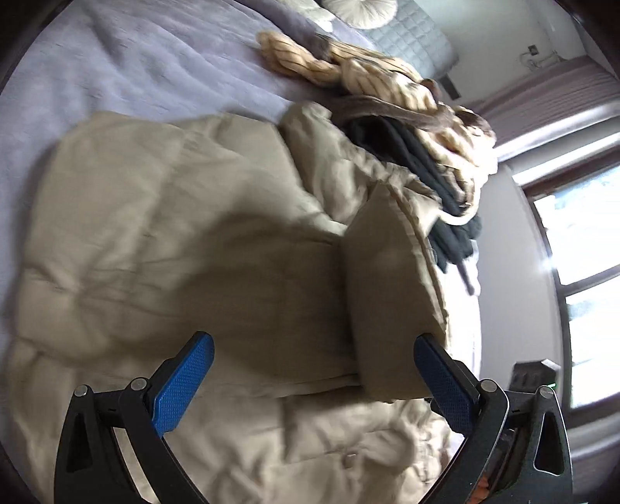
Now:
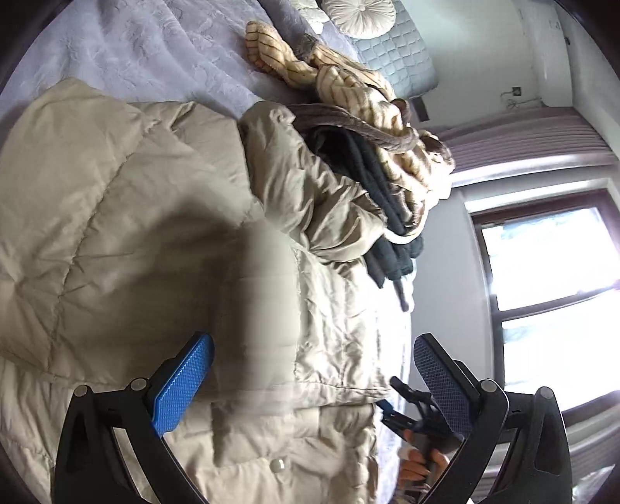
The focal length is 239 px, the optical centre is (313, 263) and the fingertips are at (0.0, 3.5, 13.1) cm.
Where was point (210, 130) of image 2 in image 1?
[252, 135]
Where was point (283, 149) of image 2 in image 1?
[325, 143]
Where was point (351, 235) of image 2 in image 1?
[409, 219]
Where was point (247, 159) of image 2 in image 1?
[293, 156]
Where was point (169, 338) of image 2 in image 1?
[233, 334]
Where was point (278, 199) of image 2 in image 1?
[330, 191]
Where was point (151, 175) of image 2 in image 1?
[201, 181]
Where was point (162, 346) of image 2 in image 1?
[226, 342]
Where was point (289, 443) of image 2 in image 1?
[361, 437]
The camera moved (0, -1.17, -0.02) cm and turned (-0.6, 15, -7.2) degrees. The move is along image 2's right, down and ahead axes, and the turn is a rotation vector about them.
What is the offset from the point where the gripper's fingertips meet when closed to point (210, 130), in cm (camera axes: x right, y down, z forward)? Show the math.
Match in image 1: (252, 135)
Lens distortion: too large to triangulate
Depth ~ 15.4 cm
Right of the camera ~ -8.1 cm
Down from the camera ~ -10.4 cm
Offset = (right, down, depth) - fingertips = (-8.1, -10.4, 15.4) - (0.0, 3.5, 13.1) = (-8.1, -13.9, 2.3) cm
Between the fingers? no
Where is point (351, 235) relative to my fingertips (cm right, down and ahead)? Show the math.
Match in image 1: (409, 219)
Lens distortion: small
With the camera's turn undone = (409, 219) rotated by (0.6, -15, 7.2) degrees = (347, 227)
Parallax in y = 227 - 235 = -8 px, too small to triangulate
Depth ~ 28.5 cm
Right of the camera = (x - centre x) * depth / focal length = (351 - 313) * 28.5 / 239 = 4.5 cm
Down from the camera = (y - centre y) * depth / focal length = (235 - 263) * 28.5 / 239 = -3.3 cm
Offset = (right, down, depth) - fingertips = (4.5, -3.3, 28.5) - (0.0, 3.5, 13.1) = (4.5, -6.8, 15.4) cm
Between the fingers? no
